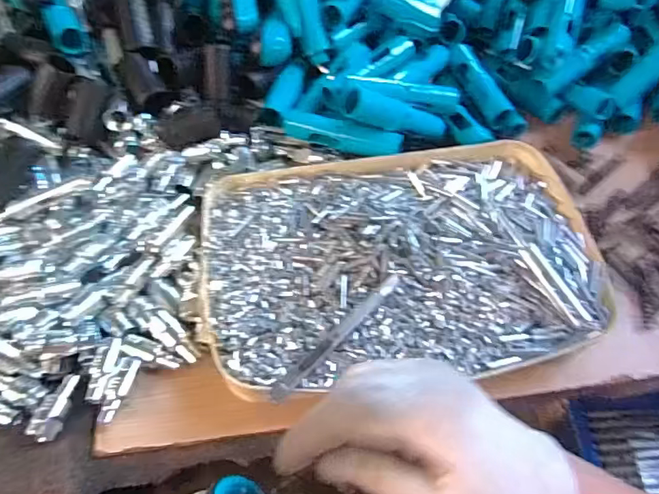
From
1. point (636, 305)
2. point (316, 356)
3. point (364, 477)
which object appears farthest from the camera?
point (636, 305)

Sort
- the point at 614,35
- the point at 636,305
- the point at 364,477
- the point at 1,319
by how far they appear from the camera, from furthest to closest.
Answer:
the point at 614,35
the point at 636,305
the point at 1,319
the point at 364,477

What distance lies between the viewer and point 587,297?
43.1 centimetres

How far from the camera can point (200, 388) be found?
0.432 meters

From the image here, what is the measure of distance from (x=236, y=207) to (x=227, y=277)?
0.274 feet

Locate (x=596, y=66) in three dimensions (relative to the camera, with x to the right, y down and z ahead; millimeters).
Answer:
(314, -213, 609)

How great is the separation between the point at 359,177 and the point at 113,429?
1.028 ft

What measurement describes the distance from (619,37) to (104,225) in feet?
1.951

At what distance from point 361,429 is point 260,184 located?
1.064 ft

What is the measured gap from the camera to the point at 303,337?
1.287ft

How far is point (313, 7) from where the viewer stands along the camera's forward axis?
57.9 centimetres

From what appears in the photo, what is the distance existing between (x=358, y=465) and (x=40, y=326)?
12.64 inches

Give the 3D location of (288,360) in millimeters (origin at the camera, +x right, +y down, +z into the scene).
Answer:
(-30, 85, 387)

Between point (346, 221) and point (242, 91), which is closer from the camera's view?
point (346, 221)

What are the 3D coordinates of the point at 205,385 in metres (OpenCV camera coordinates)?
(-0.104, 0.116, 0.433)

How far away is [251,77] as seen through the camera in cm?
57.1

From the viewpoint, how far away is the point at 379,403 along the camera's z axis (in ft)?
0.764

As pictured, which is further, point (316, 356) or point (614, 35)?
point (614, 35)

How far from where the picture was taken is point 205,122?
0.522m

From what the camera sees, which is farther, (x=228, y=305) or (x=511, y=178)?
(x=511, y=178)

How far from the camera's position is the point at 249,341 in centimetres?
39.4

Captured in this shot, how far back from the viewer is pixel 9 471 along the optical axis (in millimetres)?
396

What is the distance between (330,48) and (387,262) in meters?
0.299
